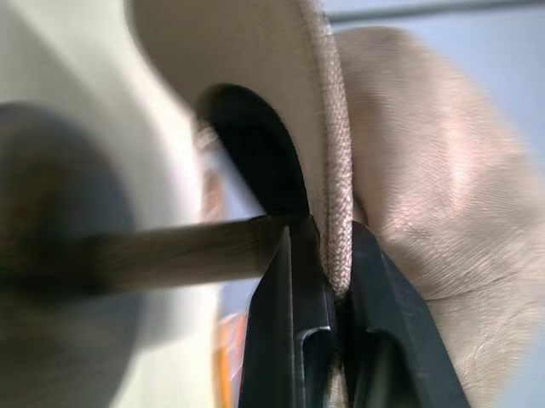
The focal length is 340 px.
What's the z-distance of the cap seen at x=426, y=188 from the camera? 9.7 centimetres
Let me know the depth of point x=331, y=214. 6.8 centimetres
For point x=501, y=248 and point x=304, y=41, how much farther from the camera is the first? 3.2 centimetres
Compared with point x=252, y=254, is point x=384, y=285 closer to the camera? yes
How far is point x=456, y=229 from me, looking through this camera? 9.7 centimetres
